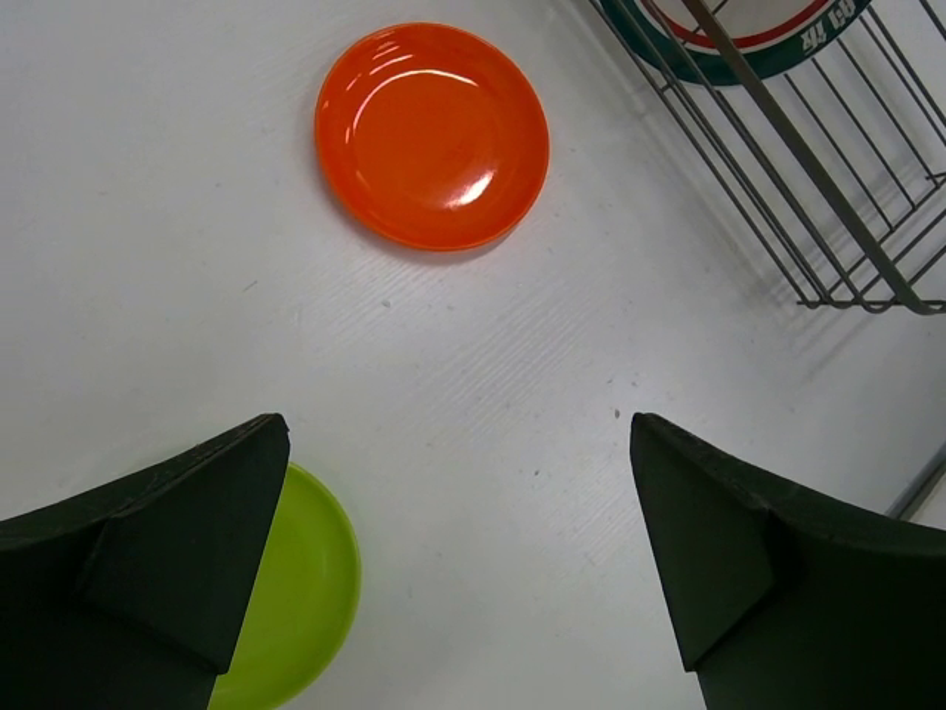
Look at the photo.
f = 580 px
sideways move needed to align with the lime-green plate at (303,602)?
A) 96 millimeters to the right
B) 96 millimeters to the left
B)
Gripper needs to go left or right to reach the orange plate at (432,132)?
A) right
B) left
B)
The green-rimmed plate at (776,33) sits on which side of the fingers, left or right?
A) left
B) right
B)
Tell me whether the jaws would still fall short of the green-rimmed plate at (776,33) once pushed 100 millimeters along their axis.
A) Yes
B) No
A)
How far forward is the lime-green plate at (303,602), measured from the fingertips along where the gripper points?
A) 22 millimeters
B) 11 millimeters
A)
